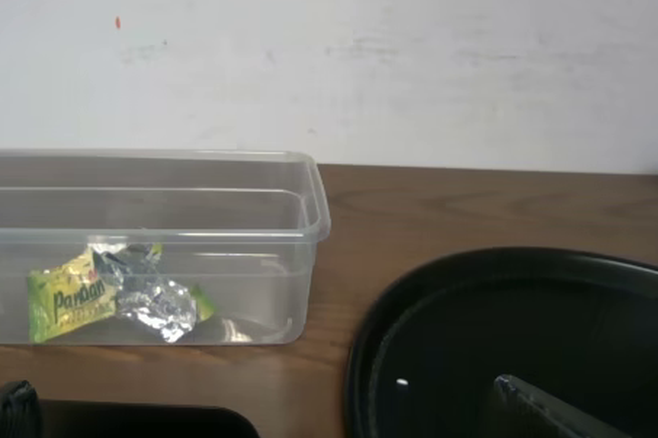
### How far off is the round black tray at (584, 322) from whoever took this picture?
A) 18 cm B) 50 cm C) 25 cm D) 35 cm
D

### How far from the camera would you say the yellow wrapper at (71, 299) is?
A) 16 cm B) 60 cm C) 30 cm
C

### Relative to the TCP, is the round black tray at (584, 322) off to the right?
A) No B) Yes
B

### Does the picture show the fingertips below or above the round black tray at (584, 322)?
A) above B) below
B

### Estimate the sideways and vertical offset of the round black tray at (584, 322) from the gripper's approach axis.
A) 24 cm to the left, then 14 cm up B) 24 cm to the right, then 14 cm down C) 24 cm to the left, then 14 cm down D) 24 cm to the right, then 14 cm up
B

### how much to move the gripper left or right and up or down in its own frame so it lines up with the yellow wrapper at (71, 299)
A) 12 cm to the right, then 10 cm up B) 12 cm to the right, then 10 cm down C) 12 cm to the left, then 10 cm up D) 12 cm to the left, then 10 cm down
D

